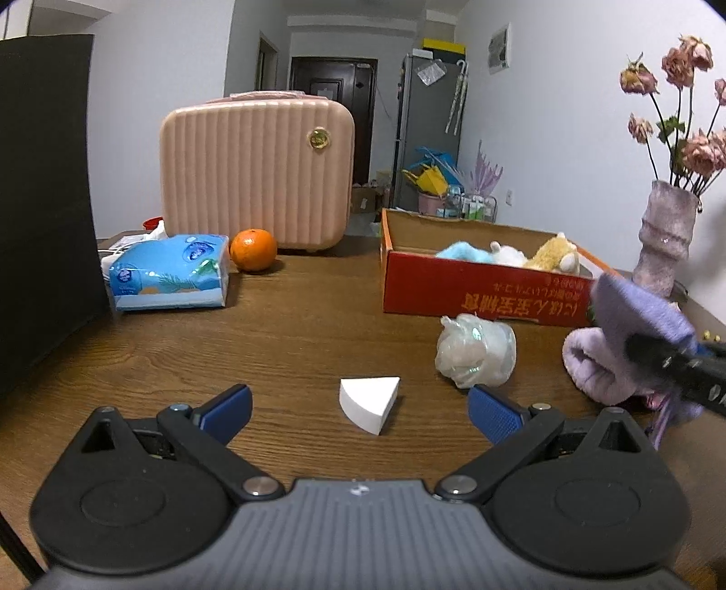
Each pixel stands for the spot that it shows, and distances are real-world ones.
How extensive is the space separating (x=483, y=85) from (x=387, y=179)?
92.41 inches

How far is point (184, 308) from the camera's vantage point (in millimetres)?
341

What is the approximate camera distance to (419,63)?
237.5 cm

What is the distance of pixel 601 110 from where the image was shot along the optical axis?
0.88 m

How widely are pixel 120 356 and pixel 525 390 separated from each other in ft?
1.20

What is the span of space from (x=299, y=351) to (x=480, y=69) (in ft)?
9.05

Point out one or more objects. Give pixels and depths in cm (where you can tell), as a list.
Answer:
- blue tissue pack (170, 272): 31.4 cm
- pink suitcase (257, 173): 44.4 cm
- white wedge sponge (370, 402): 21.7 cm
- black bag (43, 204)
- cloth (635, 309): 15.0 cm
- crumpled clear plastic ball (474, 356)

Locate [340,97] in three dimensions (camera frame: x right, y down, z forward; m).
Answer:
(-0.285, -2.805, 4.003)

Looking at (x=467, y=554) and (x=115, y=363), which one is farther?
(x=115, y=363)

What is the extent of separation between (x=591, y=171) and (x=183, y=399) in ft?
4.65

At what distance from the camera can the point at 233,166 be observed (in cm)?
43.6

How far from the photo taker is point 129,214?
2475 mm

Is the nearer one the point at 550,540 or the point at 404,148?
the point at 550,540

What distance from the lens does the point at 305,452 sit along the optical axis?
198 millimetres

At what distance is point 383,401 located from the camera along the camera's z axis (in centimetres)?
21.8

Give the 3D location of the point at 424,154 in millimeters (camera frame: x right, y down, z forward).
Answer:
(516, -1220, 2548)

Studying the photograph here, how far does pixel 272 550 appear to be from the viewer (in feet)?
0.14

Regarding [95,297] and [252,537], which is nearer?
[252,537]
